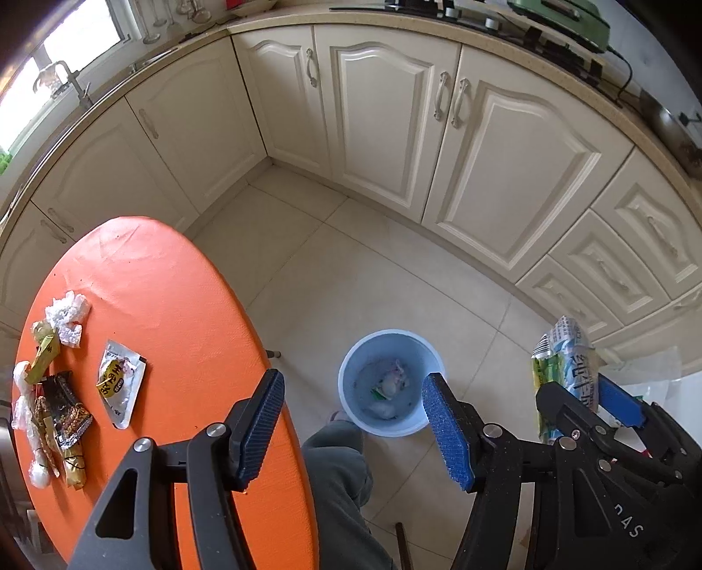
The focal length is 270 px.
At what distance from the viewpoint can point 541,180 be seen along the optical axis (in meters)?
0.467

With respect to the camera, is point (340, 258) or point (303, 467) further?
point (340, 258)

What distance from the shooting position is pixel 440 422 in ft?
0.301

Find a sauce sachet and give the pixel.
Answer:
[119, 384]

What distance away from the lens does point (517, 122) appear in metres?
0.391

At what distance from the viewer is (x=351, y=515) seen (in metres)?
0.296

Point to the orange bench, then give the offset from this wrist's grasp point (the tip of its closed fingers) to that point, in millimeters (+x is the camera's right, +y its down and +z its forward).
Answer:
[176,333], offset (-127, -16, 36)

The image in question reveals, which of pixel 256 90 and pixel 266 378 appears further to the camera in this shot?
pixel 256 90

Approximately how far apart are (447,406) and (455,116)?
25.07 inches

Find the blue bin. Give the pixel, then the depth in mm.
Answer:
[389,382], 755 mm

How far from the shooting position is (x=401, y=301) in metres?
0.900

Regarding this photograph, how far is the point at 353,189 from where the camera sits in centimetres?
97.7

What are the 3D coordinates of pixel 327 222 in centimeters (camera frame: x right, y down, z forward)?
(-10.0, -33.0, 102.6)

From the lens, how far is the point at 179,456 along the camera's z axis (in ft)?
0.205

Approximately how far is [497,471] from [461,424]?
2.4 centimetres

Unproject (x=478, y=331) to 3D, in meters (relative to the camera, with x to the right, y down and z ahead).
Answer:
(0.426, 0.083, 0.855)

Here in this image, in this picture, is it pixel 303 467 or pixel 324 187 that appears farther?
pixel 324 187

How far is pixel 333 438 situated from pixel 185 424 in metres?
0.385

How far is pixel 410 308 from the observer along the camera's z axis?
891mm

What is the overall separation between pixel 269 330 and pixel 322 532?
69.6 cm
